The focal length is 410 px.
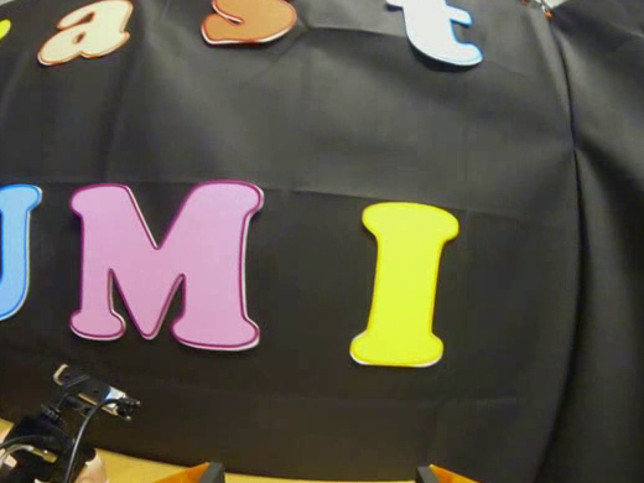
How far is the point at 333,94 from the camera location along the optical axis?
68.8 centimetres

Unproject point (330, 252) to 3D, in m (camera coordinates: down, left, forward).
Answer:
(0.019, -0.013, 0.646)

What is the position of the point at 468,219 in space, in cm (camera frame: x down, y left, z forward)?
(-4.9, -26.0, 66.9)

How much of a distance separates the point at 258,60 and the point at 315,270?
47.4 cm

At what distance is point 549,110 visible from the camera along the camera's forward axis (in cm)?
71.9

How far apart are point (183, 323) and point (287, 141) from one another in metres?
0.393

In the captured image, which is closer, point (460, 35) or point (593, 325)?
point (593, 325)

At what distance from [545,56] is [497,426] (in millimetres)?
954

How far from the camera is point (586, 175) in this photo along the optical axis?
67.6 centimetres

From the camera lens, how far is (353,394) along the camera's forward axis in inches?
24.59

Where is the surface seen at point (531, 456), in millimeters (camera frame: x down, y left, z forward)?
(483, -439, 611)

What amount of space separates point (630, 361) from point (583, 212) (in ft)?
1.131

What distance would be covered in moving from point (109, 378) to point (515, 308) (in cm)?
76.5

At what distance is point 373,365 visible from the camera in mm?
628

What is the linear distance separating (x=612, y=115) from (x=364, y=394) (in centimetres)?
79.5

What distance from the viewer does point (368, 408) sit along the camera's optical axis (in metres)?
0.624

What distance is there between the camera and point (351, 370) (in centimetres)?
62.7

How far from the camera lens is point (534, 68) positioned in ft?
2.428

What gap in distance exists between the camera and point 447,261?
656 mm
